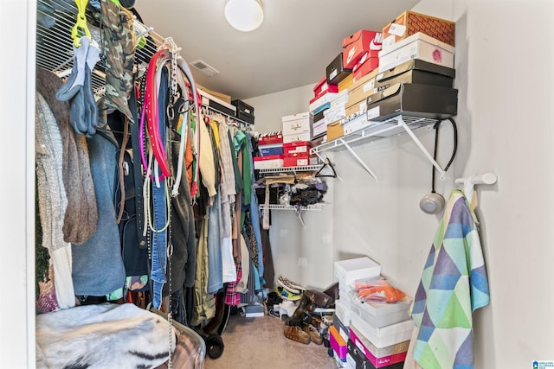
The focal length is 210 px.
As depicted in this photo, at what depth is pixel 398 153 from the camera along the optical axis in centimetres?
122

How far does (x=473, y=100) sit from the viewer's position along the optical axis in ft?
2.52

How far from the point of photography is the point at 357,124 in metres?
1.11

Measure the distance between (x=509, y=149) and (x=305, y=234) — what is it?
1570 mm

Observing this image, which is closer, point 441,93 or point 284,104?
point 441,93

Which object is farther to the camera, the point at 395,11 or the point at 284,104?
the point at 284,104

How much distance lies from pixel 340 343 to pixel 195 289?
960mm

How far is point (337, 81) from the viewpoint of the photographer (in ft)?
4.55

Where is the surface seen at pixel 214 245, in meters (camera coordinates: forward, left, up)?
(1.40, 0.42, -0.41)

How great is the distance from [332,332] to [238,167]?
4.43ft

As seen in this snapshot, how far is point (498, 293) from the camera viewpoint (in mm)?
636

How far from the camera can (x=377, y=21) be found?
49.1 inches

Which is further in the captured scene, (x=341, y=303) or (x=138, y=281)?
(x=341, y=303)

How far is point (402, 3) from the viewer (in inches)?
44.2

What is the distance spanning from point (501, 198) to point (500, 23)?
0.55 metres

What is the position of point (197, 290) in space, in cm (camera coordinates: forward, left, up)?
(134, 51, -68)

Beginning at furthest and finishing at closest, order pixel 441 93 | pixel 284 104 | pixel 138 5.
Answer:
1. pixel 284 104
2. pixel 138 5
3. pixel 441 93

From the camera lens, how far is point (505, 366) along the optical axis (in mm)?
599

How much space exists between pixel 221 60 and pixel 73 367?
69.8 inches

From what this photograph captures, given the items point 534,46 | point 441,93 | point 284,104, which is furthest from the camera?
point 284,104

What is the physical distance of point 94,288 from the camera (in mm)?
670

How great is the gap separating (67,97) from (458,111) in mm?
1290

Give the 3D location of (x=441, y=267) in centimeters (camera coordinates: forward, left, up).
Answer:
(70, -55, -28)
